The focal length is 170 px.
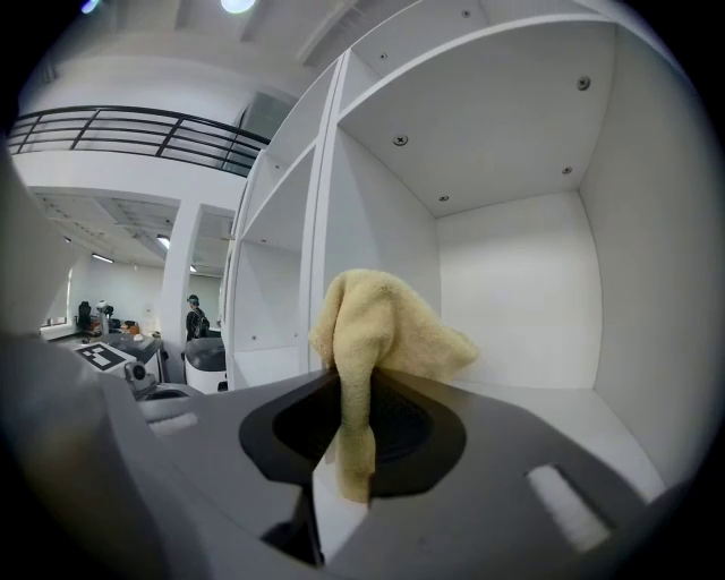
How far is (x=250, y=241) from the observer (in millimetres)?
425

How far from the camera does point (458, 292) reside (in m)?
0.26

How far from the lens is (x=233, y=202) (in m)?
1.52

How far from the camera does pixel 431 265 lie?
0.25 m

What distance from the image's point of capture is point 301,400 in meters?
0.06

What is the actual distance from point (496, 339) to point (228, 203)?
2283 millimetres

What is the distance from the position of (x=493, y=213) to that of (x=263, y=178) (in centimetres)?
61.7

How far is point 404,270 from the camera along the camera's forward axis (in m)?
0.19

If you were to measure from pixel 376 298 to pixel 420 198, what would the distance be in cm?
21.1

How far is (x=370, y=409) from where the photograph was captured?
9.4 centimetres

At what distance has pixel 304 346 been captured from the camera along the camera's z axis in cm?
12.4

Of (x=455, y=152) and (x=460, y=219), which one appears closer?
(x=455, y=152)

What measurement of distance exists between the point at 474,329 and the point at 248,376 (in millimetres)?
412

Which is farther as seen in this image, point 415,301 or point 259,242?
point 259,242

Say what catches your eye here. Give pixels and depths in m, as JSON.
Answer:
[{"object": "crumpled yellow terry cloth", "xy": [383, 330], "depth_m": 0.101}]

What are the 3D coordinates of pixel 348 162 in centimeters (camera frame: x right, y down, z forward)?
(-1.1, -10.9, 13.2)

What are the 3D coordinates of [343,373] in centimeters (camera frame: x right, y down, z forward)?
(-1.0, 5.2, 9.5)

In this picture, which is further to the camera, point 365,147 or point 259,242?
point 259,242
